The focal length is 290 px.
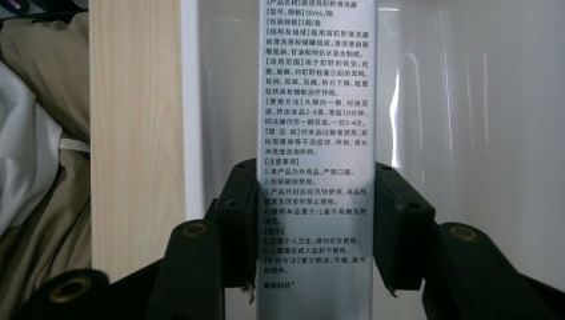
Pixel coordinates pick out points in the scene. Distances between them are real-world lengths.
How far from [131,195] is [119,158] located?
0.034 m

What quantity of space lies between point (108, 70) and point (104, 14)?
0.163 feet

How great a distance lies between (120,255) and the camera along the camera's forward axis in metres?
0.245

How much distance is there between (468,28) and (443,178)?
123 mm

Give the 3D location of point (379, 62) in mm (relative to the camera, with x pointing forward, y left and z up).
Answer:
(237, -80, 81)

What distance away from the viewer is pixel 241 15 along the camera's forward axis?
0.244 metres

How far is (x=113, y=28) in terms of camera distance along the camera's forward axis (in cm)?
25.0

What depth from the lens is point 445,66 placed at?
234 millimetres

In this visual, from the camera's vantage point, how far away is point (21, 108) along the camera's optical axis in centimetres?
30.7

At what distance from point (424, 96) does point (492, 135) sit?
0.062 meters

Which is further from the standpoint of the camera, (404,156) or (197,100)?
(404,156)

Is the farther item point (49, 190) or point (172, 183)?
point (49, 190)

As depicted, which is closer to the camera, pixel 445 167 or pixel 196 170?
pixel 196 170

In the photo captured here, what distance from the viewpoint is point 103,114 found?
0.249 meters

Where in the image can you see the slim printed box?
(317, 154)

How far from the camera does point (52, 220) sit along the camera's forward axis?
1.059ft

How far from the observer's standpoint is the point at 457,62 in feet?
0.766

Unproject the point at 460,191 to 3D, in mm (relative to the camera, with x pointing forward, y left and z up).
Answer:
(232, -144, -25)
